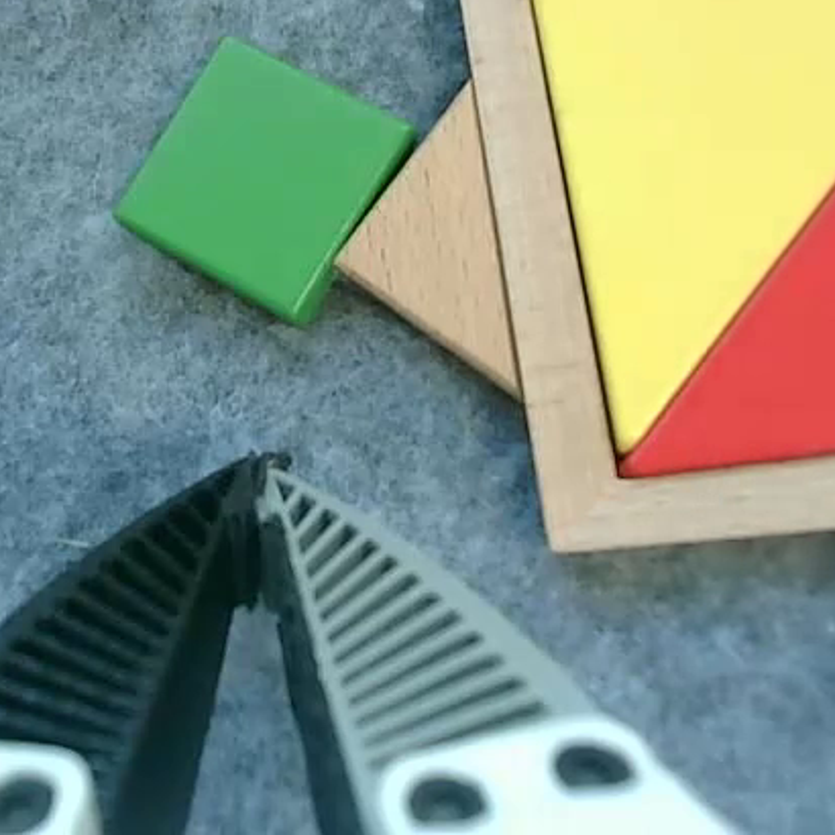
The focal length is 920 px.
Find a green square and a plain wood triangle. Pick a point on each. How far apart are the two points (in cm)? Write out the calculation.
Green square: pixel (253, 188), depth ≈ 14.5 cm
Plain wood triangle: pixel (426, 249), depth ≈ 13.8 cm
Offset across the image ≈ 2.8 cm
Depth offset = 14.5 - 13.8 = 0.7 cm
Total distance = √(offset across the image² + depth offset²) = √(2.8² + 0.7²) = 2.9 cm
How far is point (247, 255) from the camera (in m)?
0.144
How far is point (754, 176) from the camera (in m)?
0.125
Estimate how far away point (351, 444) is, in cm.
14.6
